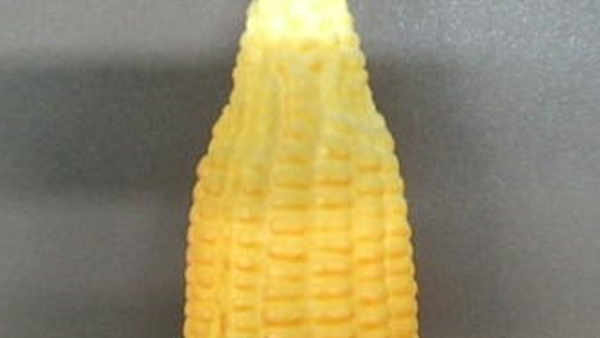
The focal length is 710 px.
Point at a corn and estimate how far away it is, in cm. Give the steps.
Pixel: (301, 293)
Edge pixels: (186, 282), (414, 282)
Apparent size = 414 − 186 = 228 px
True size ≈ 4.2 cm
Distance from the camera = focal length × true size ÷ apparent size = 710 × 4.2 ÷ 228 = 13.1 cm
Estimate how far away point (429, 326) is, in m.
0.15
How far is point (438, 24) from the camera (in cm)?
14.4
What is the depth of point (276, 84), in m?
0.12
